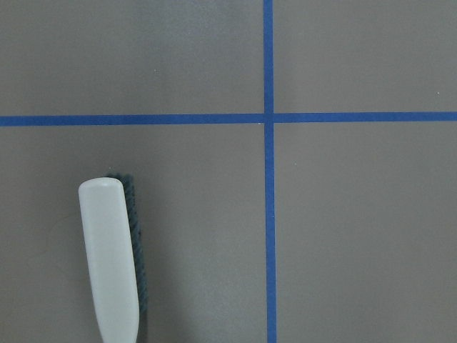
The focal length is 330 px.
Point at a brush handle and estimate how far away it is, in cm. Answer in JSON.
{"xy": [102, 199], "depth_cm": 29.1}
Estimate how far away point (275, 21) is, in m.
0.34
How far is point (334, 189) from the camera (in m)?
0.35
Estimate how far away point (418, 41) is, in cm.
35.4
